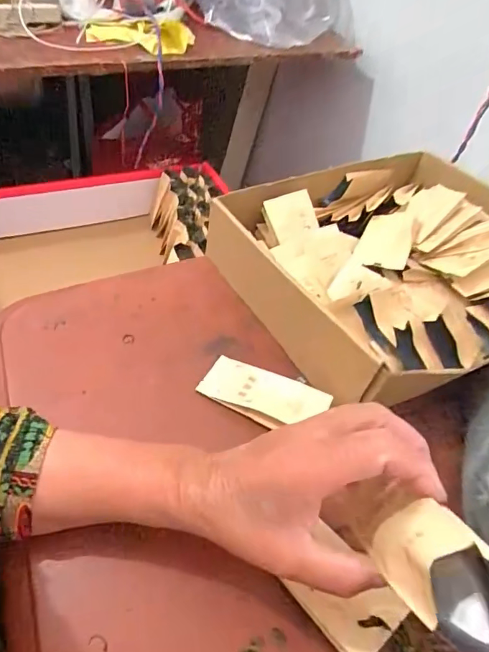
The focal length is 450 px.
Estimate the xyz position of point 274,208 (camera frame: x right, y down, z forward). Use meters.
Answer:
(0.026, -0.140, 0.540)

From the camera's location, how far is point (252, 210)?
1.765 ft

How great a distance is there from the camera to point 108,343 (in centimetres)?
44.0

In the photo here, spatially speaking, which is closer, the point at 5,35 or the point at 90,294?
the point at 90,294

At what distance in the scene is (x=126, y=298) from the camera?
1.593 ft

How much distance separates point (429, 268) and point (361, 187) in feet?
0.459

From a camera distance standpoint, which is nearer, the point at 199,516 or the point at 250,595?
the point at 199,516

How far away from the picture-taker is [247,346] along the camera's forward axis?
459 millimetres

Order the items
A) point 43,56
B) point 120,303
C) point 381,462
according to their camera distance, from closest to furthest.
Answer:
point 381,462, point 120,303, point 43,56

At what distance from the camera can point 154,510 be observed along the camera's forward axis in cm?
27.5

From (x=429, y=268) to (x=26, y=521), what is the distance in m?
0.459

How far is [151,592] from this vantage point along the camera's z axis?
1.002 feet

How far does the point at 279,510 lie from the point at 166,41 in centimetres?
75.7

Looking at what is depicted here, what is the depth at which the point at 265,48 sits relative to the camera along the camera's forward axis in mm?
786

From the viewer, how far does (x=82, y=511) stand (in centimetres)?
28.0

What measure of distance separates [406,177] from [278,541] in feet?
1.684

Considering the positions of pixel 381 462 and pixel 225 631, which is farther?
pixel 225 631

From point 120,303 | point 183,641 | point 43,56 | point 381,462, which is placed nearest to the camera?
point 381,462

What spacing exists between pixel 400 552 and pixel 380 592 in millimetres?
98

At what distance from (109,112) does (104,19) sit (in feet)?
0.477

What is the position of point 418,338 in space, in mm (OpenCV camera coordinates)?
(138, 10, 418)

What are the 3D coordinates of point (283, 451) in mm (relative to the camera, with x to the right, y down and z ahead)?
(17, 72, 269)

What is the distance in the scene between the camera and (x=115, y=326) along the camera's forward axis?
0.454m
